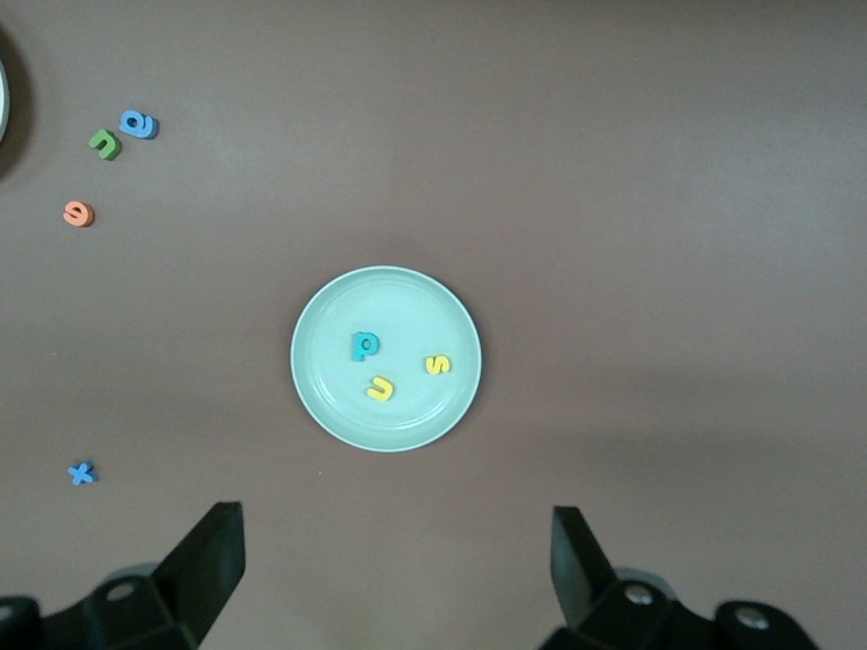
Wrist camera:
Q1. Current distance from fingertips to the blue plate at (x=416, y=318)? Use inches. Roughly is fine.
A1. 16 in

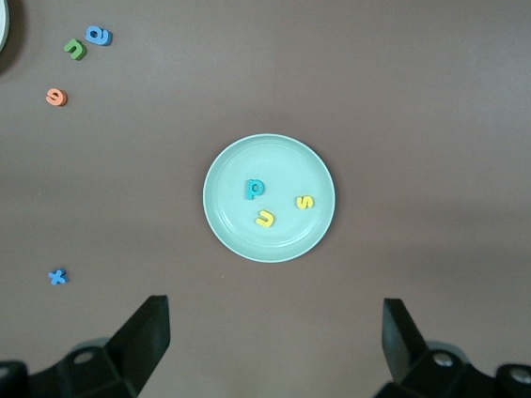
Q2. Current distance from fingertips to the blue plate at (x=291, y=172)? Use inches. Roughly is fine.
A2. 16 in

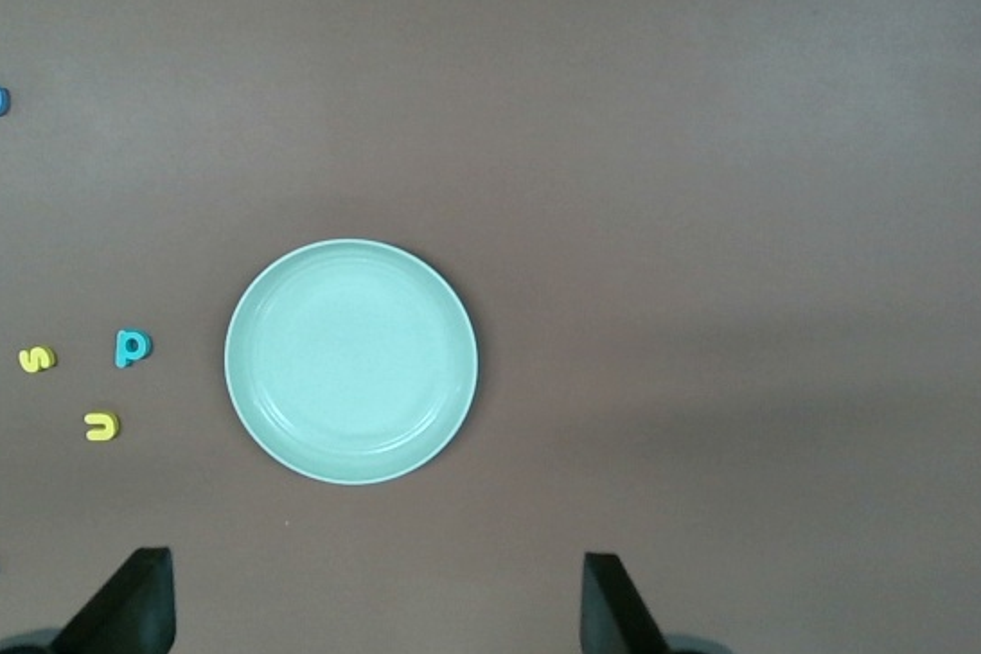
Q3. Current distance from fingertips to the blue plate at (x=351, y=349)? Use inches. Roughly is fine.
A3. 16 in

